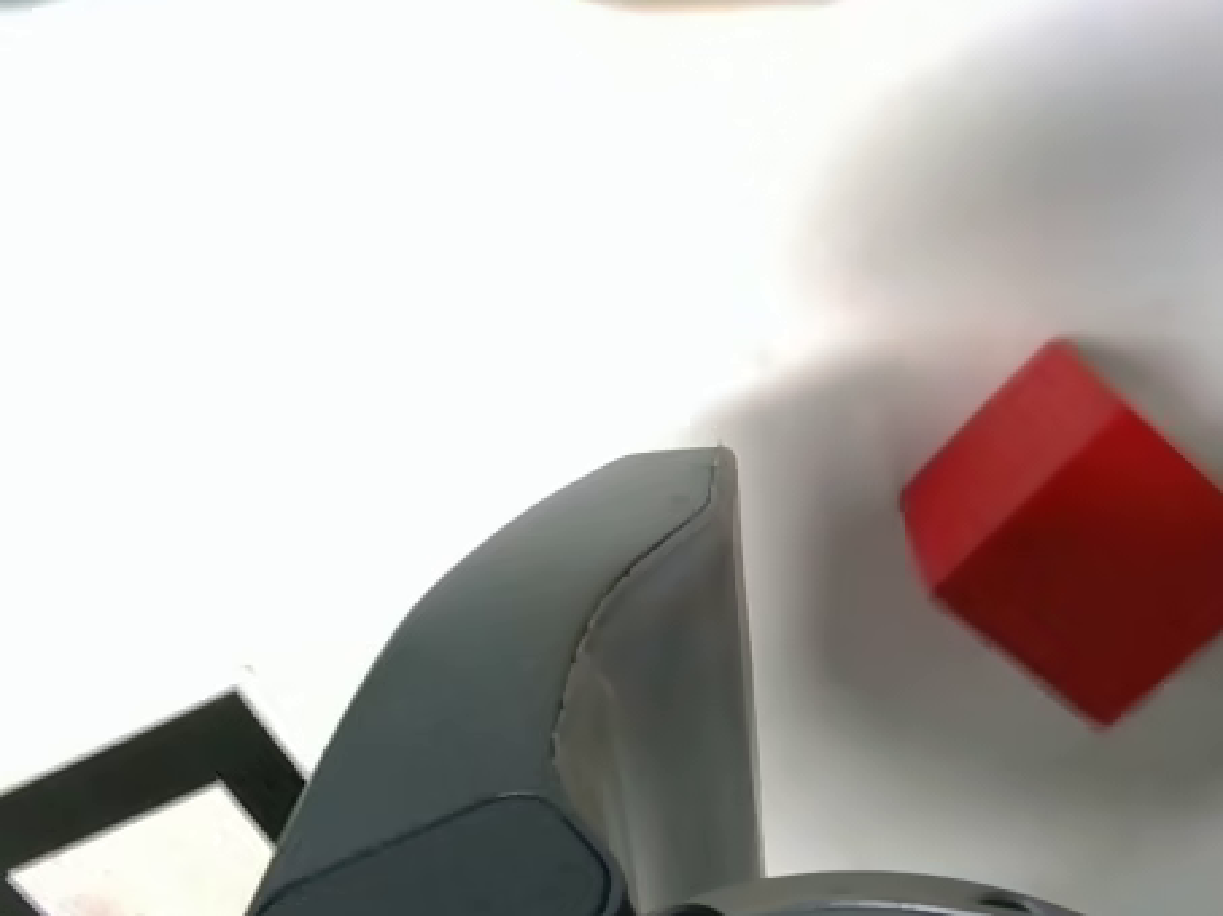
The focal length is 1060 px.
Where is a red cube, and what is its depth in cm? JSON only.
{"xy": [1097, 534], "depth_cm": 15.5}
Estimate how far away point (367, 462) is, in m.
0.193
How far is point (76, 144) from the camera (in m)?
0.170
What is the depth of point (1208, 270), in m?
0.176
